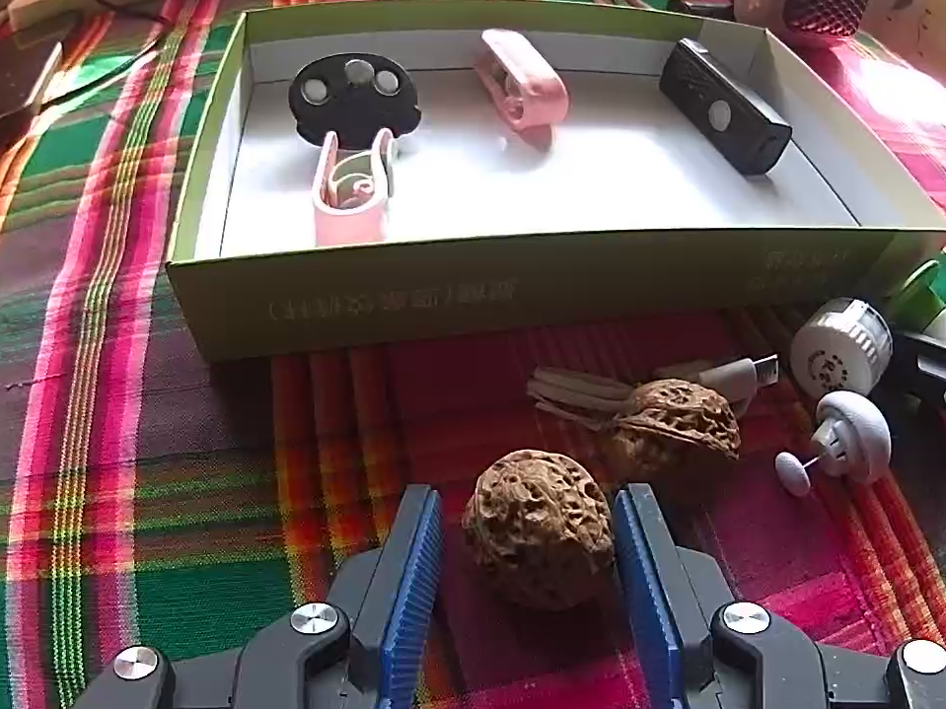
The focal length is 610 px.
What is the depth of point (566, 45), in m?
0.244
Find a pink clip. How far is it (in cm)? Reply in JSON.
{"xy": [523, 85], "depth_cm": 20.3}
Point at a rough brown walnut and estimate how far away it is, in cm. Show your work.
Location: (539, 538)
Opposite edges: (464, 529), (610, 529)
Apparent span = 610 − 464 = 146 px
True span ≈ 2.7 cm
Distance = focal length × true span / apparent span = 610 × 2.7 / 146 = 11.3 cm
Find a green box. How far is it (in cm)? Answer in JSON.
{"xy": [463, 271], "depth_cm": 13.7}
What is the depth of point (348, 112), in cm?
18.8
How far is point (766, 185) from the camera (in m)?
0.226
